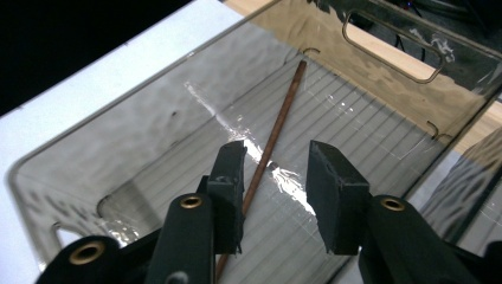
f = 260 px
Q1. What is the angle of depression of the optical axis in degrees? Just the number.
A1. 62

